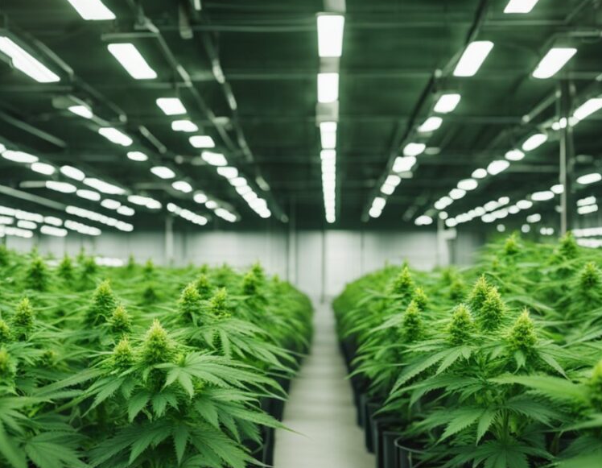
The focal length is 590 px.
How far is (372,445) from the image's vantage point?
501cm

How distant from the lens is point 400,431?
12.1 feet

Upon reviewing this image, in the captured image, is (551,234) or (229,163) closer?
(229,163)

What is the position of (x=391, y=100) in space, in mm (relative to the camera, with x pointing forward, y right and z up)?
(11727, 1808, 2666)

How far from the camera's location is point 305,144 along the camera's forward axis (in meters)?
15.9

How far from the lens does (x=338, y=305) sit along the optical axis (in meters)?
12.0

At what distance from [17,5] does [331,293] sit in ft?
65.9

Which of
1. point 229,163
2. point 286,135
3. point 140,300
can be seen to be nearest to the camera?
point 140,300

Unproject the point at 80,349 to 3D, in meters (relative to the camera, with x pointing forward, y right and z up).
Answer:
(2.37, -0.87, -0.45)

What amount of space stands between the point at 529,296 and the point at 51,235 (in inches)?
1143

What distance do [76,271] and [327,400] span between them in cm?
412

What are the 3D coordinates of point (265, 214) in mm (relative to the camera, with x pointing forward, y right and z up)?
(22381, -1314, 735)

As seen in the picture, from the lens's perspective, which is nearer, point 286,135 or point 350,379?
point 350,379

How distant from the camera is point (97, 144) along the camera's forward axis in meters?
16.1

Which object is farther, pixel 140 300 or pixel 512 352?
pixel 140 300

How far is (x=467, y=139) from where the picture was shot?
52.0ft

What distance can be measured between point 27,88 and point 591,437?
9.30m

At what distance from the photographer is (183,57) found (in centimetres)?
924

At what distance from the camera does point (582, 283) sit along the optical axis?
117 inches

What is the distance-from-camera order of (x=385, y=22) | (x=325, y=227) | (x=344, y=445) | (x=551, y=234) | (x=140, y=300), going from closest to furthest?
(x=140, y=300)
(x=344, y=445)
(x=385, y=22)
(x=551, y=234)
(x=325, y=227)

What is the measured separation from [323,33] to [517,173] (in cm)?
1589

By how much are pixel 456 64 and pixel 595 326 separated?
3.84m

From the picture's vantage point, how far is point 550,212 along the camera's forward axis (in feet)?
85.0
